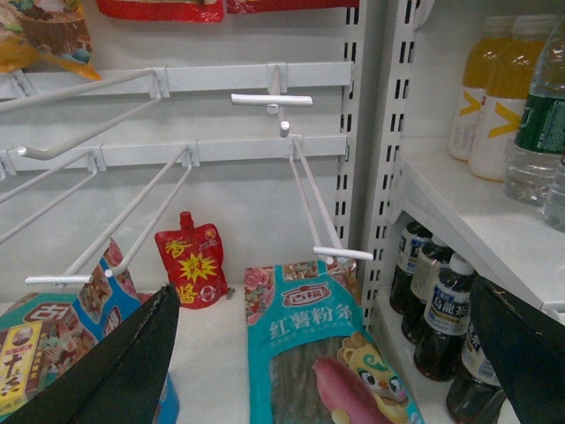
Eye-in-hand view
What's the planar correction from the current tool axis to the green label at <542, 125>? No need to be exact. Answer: Right by 25 cm / down by 3 cm
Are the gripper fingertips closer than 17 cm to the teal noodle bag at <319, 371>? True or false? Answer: False
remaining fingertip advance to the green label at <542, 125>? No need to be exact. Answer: 27 cm
